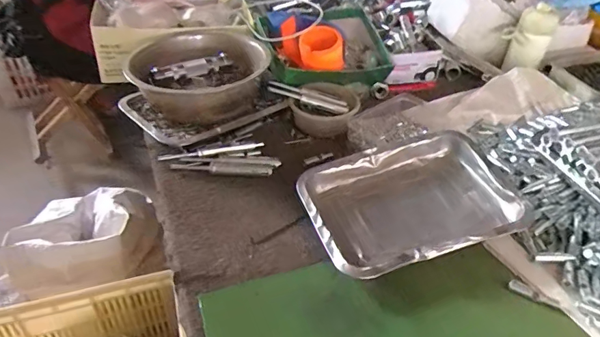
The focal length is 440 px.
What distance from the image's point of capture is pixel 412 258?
49.1 centimetres

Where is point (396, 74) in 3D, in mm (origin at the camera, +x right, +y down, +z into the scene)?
(178, -175, 816)

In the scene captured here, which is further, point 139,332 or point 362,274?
point 139,332

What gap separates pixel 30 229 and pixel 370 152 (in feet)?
2.428

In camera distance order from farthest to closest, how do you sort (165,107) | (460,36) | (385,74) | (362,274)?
(460,36) → (385,74) → (165,107) → (362,274)

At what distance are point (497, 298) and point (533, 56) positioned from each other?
1.895ft

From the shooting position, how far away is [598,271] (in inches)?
19.88

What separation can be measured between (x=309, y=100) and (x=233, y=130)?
13.7cm

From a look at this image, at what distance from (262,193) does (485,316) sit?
1.028ft

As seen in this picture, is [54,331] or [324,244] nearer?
[324,244]

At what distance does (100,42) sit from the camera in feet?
2.529

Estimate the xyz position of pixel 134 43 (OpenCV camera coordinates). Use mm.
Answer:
(-285, -216, 759)

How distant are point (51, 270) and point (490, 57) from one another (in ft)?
3.228

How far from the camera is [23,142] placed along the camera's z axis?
4.645 feet

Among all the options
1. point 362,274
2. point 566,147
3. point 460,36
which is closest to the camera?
point 362,274

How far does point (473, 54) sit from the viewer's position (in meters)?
0.902

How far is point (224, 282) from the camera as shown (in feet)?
1.604

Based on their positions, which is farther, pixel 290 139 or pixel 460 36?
pixel 460 36

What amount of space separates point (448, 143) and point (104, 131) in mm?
1261

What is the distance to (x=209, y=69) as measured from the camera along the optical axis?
70.9 centimetres

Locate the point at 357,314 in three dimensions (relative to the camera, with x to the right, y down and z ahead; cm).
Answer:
(6.0, 15.3, 46.5)

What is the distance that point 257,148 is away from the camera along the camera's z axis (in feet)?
2.216

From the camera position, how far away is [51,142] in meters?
1.527
